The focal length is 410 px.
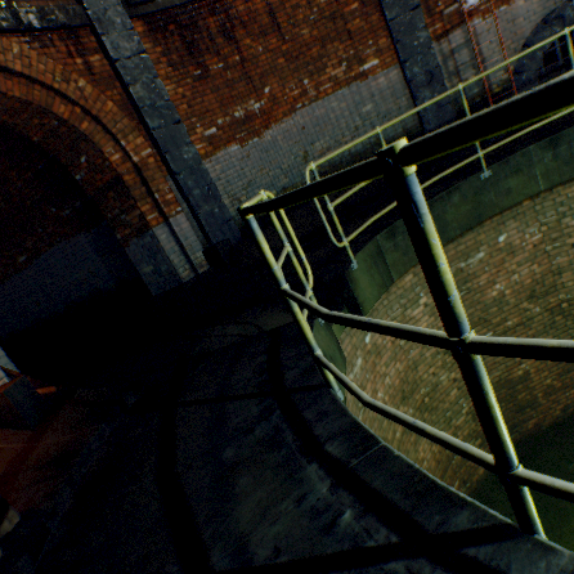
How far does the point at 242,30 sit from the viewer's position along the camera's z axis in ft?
27.9

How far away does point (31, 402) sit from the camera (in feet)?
12.9

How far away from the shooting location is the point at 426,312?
660 centimetres

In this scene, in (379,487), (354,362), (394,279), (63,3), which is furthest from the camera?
(63,3)

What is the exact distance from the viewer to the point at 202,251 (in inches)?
302

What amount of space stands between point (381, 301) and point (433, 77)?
5686 millimetres

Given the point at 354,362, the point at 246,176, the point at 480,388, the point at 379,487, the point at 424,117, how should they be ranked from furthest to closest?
the point at 424,117 > the point at 246,176 > the point at 354,362 > the point at 379,487 > the point at 480,388

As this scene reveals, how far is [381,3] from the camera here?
882cm

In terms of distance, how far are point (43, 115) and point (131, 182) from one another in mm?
1521

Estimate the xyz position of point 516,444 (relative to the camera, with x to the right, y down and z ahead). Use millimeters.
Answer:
(4399, 3054, 7805)

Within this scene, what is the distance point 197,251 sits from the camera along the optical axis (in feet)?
25.0

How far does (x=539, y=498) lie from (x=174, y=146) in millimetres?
9859

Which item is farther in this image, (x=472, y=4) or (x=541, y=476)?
(x=472, y=4)

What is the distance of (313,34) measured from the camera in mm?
8921

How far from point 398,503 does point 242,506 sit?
2.55 feet

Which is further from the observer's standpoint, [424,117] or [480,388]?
[424,117]

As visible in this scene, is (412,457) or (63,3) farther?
(63,3)

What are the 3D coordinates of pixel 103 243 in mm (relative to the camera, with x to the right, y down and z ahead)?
(-3885, -873, 8693)

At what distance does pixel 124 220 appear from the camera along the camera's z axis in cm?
737

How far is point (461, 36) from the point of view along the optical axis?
907 cm

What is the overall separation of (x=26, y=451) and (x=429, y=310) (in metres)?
5.67

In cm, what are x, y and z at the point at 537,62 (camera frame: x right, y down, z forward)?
(496, -440, 883)

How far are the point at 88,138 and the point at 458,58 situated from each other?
7559mm
